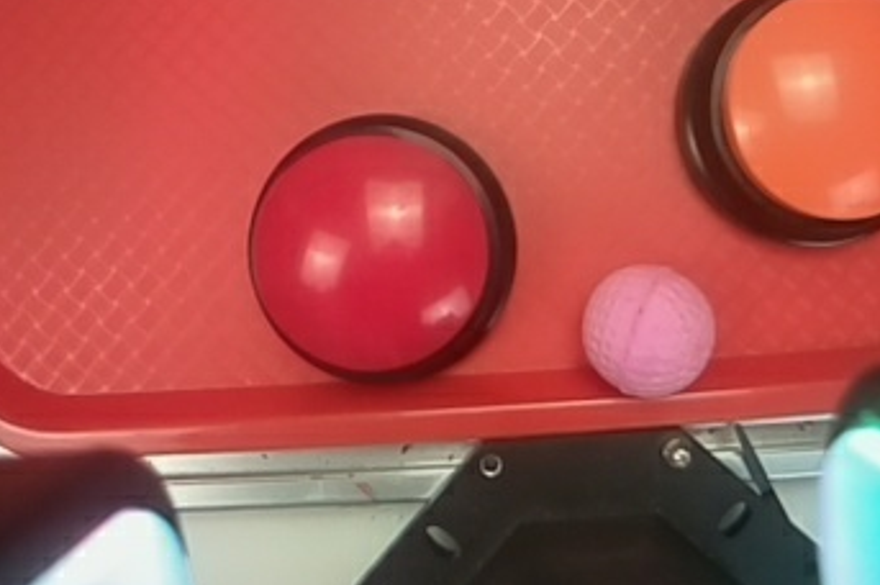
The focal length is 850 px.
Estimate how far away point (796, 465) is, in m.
0.29
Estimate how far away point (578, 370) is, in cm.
28.3
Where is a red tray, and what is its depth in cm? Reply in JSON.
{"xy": [73, 83], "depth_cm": 28.9}
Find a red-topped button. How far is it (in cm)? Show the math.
Position in the image: (373, 247)
Endpoints: (380, 116), (380, 381)
Apparent size = 381 - 116 = 265 px
Physical size ~ 8.2 cm
Distance = focal length * physical size / apparent size = 850 * 8.2 / 265 = 26.3 cm
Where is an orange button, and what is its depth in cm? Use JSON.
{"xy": [832, 106], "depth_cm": 25.6}
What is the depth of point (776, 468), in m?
0.29
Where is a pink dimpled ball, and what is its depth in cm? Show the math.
Position in the image: (652, 329)
Endpoints: (600, 284), (695, 378)
Apparent size = sqrt((695 - 600)**2 + (378 - 284)**2) = 134 px
Physical size ~ 4.1 cm
Distance = focal length * physical size / apparent size = 850 * 4.1 / 134 = 26.0 cm
